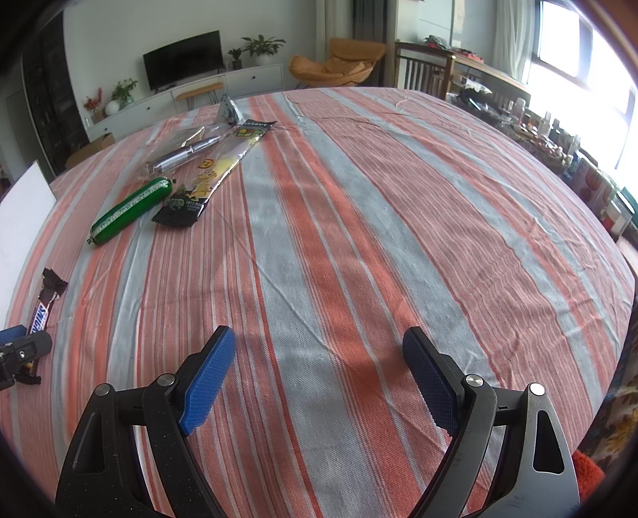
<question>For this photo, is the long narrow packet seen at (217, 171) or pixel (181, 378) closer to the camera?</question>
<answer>pixel (181, 378)</answer>
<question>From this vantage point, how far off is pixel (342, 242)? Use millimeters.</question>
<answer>161 mm</answer>
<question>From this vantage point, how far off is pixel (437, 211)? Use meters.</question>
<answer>0.182 m</answer>
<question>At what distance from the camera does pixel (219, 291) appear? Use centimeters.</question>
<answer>13.8 cm</answer>
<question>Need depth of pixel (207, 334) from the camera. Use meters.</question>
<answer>0.120 m</answer>
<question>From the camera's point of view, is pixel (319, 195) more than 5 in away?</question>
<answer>yes</answer>
